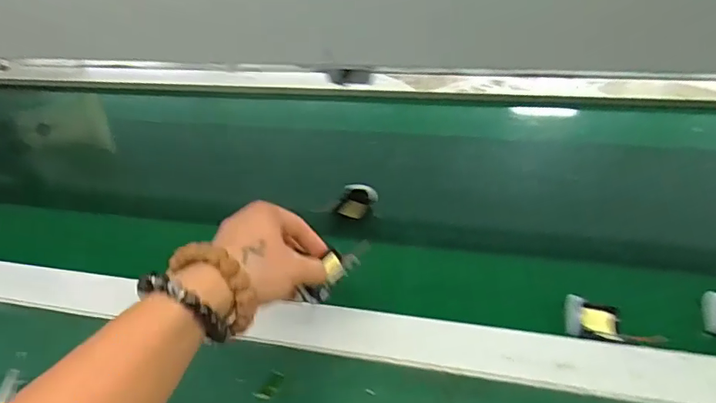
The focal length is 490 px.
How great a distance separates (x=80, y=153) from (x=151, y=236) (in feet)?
0.711

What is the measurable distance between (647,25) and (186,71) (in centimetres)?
75.9

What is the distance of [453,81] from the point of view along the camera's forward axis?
74.2 cm

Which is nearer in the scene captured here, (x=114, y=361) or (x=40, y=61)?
(x=114, y=361)

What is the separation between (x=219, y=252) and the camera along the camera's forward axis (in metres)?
0.308

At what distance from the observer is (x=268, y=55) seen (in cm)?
82.3

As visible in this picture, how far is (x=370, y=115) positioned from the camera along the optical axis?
0.835m

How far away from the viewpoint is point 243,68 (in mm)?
822

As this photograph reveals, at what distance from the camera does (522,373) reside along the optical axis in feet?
1.303

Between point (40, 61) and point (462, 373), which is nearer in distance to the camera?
point (462, 373)

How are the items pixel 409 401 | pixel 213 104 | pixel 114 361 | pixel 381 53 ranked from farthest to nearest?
pixel 213 104 > pixel 381 53 > pixel 409 401 > pixel 114 361

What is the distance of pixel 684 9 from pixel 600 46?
0.117m

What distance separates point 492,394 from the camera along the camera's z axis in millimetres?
384

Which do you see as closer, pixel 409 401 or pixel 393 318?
pixel 409 401

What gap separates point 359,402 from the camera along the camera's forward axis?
0.393 m

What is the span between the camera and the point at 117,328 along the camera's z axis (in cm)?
27.0

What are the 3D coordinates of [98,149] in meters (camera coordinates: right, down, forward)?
(-0.526, -0.105, 0.983)

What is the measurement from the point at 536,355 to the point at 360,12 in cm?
61.0

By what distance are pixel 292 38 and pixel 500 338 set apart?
609 millimetres

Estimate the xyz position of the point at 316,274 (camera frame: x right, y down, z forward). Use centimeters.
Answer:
(-3.2, 5.7, 37.6)

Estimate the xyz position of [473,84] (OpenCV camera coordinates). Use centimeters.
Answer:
(17.5, -17.9, 73.9)

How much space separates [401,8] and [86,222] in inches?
28.16

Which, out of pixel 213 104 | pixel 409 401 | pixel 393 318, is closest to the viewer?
pixel 409 401
